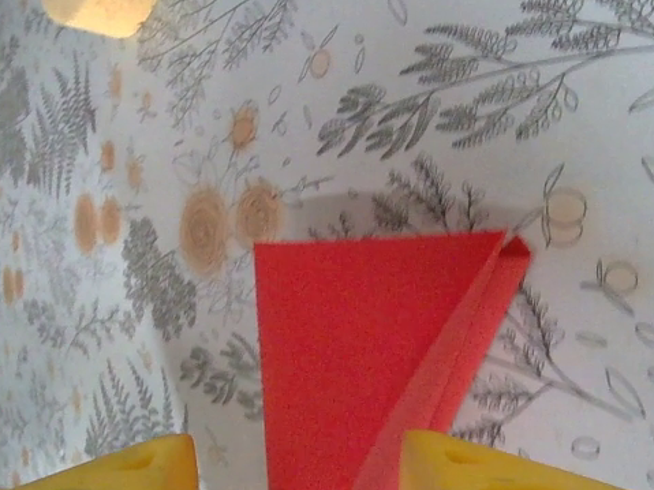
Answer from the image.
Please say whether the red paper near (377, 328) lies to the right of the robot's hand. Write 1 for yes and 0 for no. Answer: 1
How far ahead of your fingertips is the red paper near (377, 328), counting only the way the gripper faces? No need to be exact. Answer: Approximately 7 cm.
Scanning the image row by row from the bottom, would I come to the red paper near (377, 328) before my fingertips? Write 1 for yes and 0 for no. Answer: 0.
